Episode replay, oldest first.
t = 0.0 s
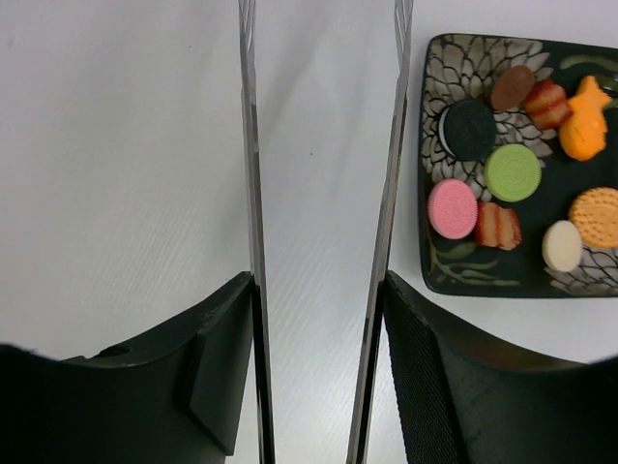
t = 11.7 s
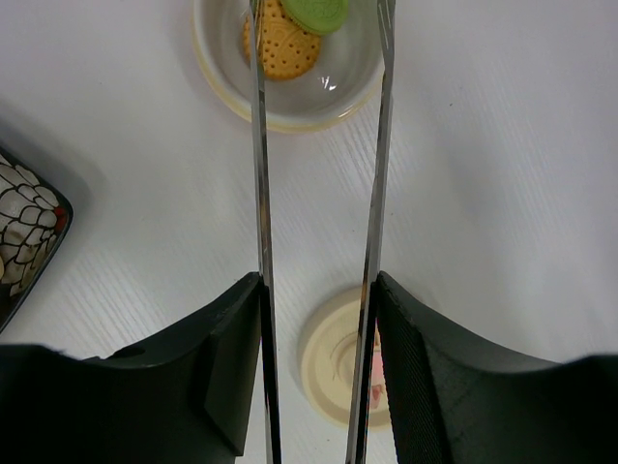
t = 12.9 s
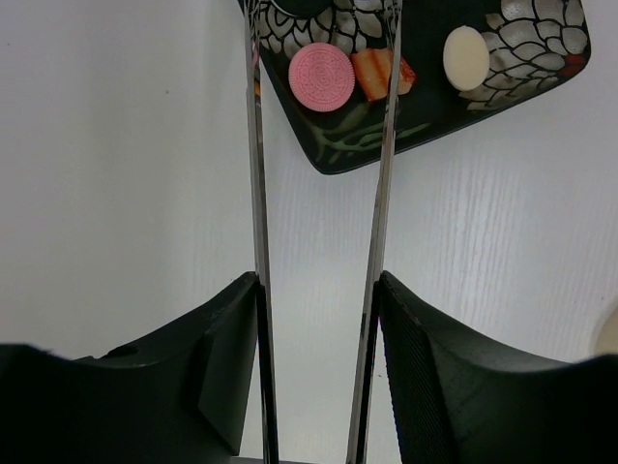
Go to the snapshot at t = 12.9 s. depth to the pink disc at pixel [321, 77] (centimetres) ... 24
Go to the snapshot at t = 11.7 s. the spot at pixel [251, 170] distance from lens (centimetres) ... 27
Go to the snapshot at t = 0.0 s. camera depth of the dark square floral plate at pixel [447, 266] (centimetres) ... 28
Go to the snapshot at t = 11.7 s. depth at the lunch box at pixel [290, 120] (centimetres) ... 21
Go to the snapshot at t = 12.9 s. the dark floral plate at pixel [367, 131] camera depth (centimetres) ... 25
